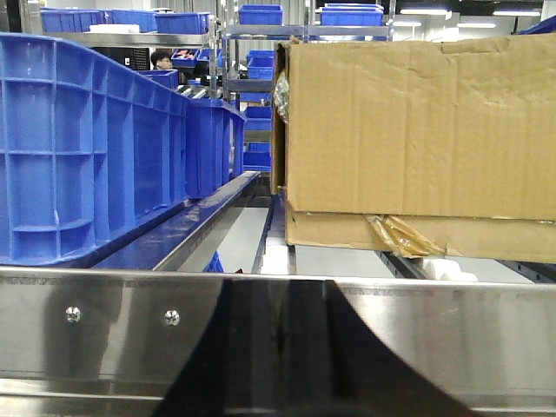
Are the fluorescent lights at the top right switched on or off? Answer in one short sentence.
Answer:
The lights are switched on.
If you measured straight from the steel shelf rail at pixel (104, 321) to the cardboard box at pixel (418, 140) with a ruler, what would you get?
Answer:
About 291 millimeters apart.
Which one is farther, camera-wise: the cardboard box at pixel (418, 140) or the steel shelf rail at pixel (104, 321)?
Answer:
The cardboard box is further.
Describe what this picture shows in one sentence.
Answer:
A brown cardboard box and blue plastic containers sit on a metal surface, with shelves holding more blue containers in the background.
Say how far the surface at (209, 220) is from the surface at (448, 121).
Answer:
I get 298 millimeters.
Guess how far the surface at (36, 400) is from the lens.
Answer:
Depth: 256 millimeters.
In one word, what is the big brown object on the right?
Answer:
Box
